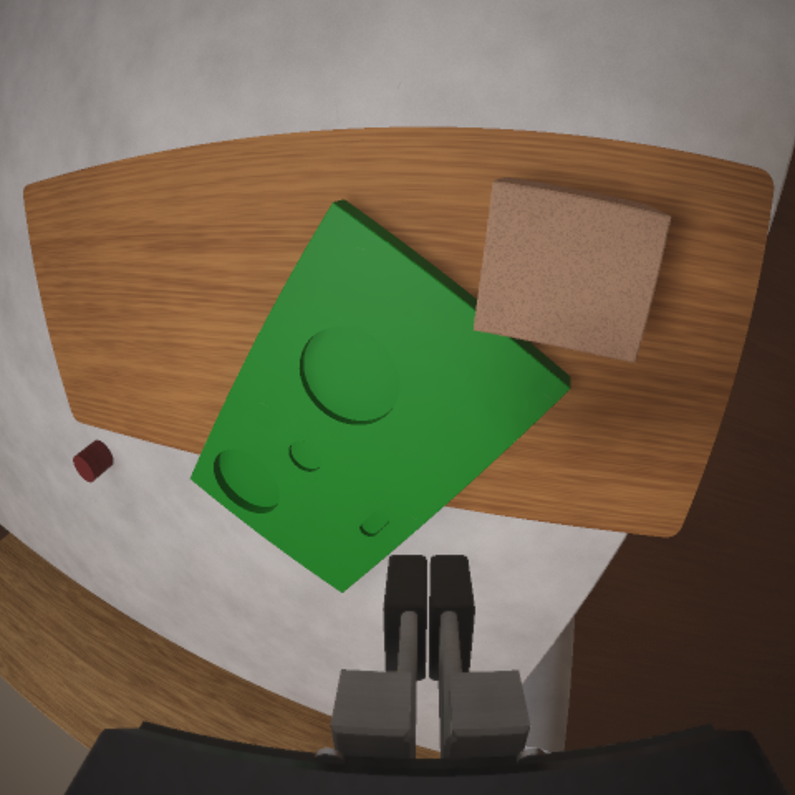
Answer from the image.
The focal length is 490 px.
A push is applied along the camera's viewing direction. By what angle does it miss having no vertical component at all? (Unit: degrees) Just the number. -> 57
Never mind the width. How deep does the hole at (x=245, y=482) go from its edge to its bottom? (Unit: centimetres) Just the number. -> 0.7
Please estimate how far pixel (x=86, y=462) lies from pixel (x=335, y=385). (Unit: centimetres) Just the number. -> 24.5
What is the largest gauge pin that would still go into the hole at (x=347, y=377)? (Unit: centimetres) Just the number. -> 5.4
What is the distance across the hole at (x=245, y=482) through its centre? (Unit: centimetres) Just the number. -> 5.1
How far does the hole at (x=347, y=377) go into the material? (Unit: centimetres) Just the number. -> 0.5
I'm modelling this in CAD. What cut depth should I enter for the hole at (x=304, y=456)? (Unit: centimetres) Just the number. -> 0.3
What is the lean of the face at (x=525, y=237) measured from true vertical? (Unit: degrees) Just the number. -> 90
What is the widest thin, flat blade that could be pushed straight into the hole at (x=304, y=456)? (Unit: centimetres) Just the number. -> 2.1
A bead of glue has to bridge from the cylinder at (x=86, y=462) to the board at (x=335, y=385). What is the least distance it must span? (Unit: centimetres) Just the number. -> 10.4
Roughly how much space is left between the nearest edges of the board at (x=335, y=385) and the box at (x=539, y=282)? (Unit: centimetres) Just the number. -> 0.5
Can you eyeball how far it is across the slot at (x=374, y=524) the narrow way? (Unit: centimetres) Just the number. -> 1.1
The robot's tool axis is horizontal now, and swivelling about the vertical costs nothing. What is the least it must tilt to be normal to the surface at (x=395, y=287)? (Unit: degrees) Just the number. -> 90
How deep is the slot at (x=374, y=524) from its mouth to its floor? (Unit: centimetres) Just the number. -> 0.3
